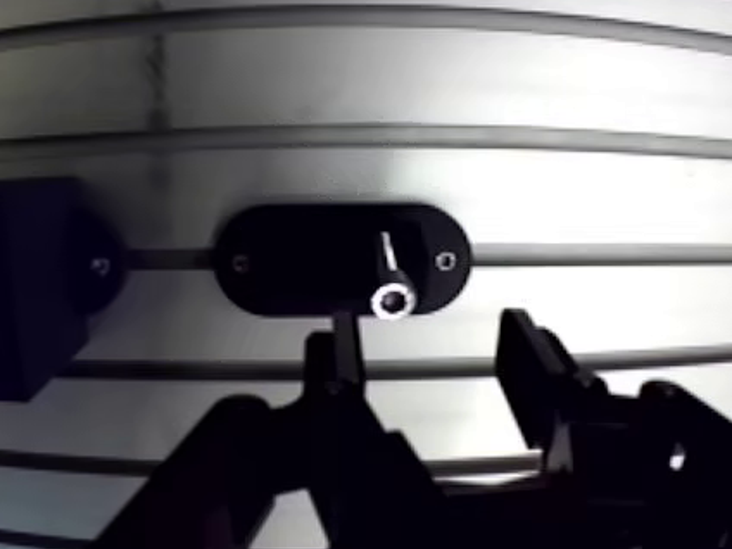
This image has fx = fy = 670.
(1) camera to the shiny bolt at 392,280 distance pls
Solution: 0.22 metres
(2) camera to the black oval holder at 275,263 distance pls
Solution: 0.26 metres
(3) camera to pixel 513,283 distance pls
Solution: 0.28 metres
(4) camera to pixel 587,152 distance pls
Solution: 0.27 metres
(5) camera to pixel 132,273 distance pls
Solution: 0.27 metres
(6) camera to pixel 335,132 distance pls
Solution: 0.27 metres
